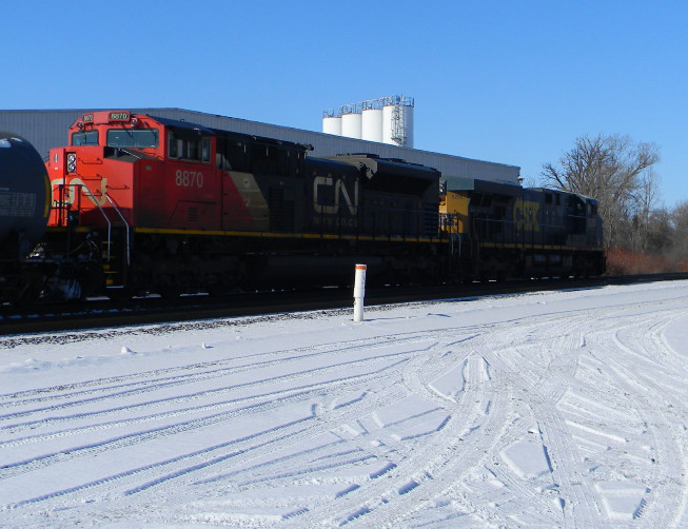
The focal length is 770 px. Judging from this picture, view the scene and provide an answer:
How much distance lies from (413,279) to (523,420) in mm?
17039

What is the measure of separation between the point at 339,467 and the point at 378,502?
0.67 meters

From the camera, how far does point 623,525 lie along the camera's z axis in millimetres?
3897

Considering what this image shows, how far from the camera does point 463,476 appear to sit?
466 centimetres

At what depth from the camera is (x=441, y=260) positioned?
2413 centimetres

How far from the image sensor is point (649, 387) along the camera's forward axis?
305 inches

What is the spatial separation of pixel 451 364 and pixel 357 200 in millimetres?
12064

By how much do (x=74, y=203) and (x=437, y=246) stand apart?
11884mm

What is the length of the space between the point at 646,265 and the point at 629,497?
55857 millimetres

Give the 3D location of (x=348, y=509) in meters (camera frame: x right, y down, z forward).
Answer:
(0.02, 1.27, 4.03)

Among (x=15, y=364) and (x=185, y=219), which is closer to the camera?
(x=15, y=364)

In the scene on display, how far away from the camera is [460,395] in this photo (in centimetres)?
724

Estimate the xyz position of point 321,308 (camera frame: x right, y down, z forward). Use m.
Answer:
(-0.46, 0.91, 16.26)

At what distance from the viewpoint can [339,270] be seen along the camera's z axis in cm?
1997

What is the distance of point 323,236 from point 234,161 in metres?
3.43

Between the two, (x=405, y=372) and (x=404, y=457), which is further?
(x=405, y=372)

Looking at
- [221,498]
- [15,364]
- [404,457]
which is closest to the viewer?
[221,498]

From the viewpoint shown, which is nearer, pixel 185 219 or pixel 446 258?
pixel 185 219

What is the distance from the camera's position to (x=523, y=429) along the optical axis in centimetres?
591

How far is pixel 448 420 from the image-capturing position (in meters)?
6.17

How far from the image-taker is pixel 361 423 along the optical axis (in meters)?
6.00

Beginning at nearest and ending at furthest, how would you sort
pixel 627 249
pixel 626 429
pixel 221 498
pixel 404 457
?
pixel 221 498
pixel 404 457
pixel 626 429
pixel 627 249

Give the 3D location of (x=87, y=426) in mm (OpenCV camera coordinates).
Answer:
(-1850, 1169, 5691)
